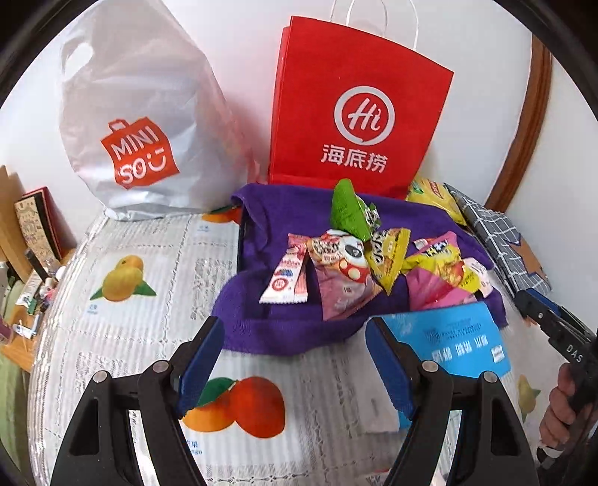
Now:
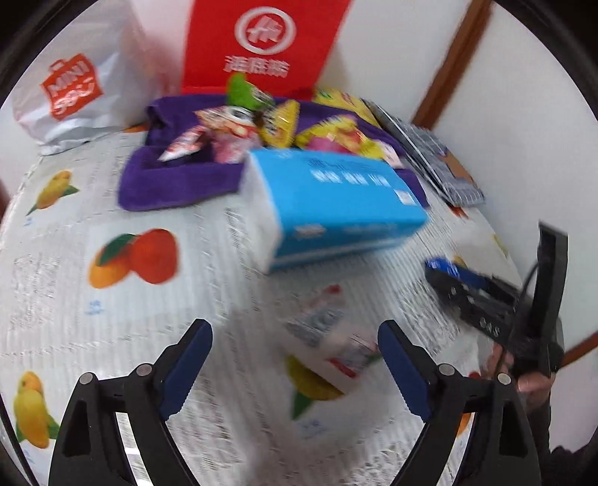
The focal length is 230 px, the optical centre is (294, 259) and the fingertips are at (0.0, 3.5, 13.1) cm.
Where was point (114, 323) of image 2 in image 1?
[214, 466]
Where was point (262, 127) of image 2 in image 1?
[369, 253]
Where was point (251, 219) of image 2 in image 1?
[363, 387]
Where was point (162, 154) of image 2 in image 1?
[264, 292]
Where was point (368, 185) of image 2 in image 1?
[471, 352]
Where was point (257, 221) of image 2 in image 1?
[368, 392]
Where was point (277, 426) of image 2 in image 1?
out of view
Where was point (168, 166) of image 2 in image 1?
[275, 318]
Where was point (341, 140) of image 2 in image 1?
[446, 274]
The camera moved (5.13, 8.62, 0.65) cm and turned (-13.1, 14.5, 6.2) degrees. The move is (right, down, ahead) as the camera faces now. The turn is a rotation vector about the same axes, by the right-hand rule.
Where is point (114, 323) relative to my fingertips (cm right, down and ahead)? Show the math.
Same point in image 1: (214, 466)
Lens distortion: too large to triangulate
Estimated depth ≈ 11.7 cm
Right of the camera ≈ -12.4 cm
Down from the camera ≈ 4.4 cm
From the fingertips = (right, down, depth) - fingertips = (-12.4, 4.4, 11.7) - (0.0, 3.5, 13.1) = (-12.4, 0.9, -1.4) cm
Between the fingers? no
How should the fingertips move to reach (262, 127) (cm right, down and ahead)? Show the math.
Same point in image 1: (369, 253)
Lens distortion: too large to triangulate
Estimated depth ≈ 23.9 cm
Right of the camera ≈ -3.9 cm
Down from the camera ≈ -15.7 cm
From the fingertips = (right, down, depth) - fingertips = (-3.9, -15.7, 23.9) - (0.0, 3.5, 13.1) = (-3.9, -19.2, 10.8) cm
Between the fingers? no
